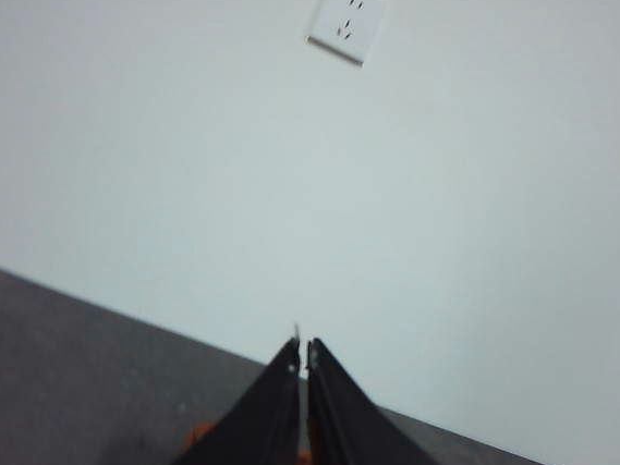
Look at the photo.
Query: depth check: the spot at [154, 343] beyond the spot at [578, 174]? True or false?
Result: false
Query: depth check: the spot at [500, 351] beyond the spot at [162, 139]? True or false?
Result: true
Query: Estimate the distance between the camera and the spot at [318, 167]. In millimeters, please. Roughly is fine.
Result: roughly 741 millimeters
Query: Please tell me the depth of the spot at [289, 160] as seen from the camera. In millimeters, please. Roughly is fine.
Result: roughly 733 millimeters
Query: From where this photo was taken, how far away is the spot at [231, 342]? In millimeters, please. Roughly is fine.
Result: roughly 761 millimeters
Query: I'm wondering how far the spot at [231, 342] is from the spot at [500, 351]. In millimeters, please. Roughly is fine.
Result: roughly 441 millimeters
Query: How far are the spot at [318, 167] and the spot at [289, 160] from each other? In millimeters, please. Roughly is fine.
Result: roughly 45 millimeters
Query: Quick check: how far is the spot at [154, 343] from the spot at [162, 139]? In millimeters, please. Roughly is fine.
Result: roughly 286 millimeters
